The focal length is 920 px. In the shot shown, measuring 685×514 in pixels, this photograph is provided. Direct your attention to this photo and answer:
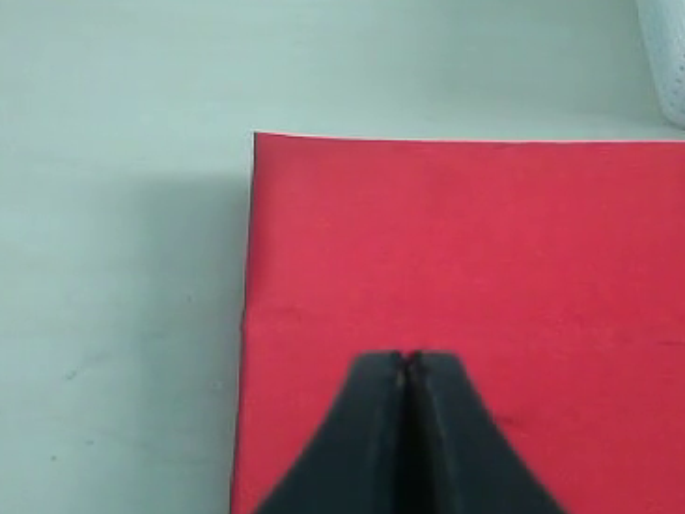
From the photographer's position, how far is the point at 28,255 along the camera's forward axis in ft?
1.281

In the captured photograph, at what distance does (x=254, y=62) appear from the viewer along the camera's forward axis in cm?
51.6

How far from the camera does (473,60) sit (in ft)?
1.730

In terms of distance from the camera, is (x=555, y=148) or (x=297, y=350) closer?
(x=297, y=350)

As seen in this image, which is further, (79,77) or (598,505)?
(79,77)

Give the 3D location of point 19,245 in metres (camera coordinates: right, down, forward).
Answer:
(-0.134, -0.005, 0.395)

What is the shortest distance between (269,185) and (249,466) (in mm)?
134

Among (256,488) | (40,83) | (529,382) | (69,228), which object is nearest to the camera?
(256,488)

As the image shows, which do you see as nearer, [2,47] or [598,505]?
[598,505]

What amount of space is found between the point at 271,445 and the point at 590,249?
160mm

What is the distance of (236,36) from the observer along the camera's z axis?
21.14 inches

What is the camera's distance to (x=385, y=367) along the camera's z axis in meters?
0.111

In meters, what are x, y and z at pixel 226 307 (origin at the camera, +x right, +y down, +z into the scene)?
(-0.045, 0.020, 0.370)

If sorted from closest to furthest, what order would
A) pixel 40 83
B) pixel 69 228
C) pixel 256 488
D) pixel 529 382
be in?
pixel 256 488 < pixel 529 382 < pixel 69 228 < pixel 40 83

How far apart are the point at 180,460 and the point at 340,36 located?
304mm

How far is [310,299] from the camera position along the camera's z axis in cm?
35.3

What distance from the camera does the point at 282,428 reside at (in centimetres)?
30.9

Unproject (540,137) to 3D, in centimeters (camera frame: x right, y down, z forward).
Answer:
(10.3, -6.2, 46.8)

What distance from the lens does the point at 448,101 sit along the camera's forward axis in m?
0.491

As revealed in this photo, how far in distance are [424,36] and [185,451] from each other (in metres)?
0.317

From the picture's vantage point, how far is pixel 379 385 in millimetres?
104

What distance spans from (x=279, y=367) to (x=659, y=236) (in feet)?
0.572

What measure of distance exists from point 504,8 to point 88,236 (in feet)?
1.037
